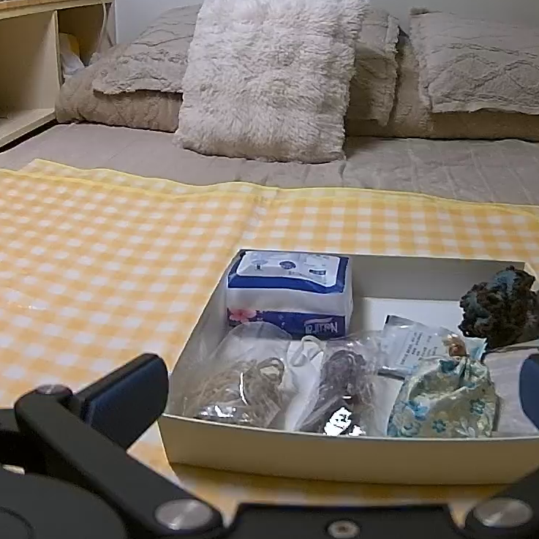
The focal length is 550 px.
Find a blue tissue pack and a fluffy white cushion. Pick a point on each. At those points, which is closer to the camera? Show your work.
Blue tissue pack: pixel (291, 294), depth ≈ 50.3 cm
Fluffy white cushion: pixel (270, 71), depth ≈ 101.2 cm
Compare the depths: 50.3 < 101.2
Closer: blue tissue pack
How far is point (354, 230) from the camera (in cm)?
75.2
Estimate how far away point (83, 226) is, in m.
0.721
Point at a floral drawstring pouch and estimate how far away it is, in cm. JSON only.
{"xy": [442, 400], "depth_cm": 37.2}
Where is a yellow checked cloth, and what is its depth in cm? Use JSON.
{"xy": [44, 257], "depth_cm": 62.4}
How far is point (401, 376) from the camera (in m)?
0.457
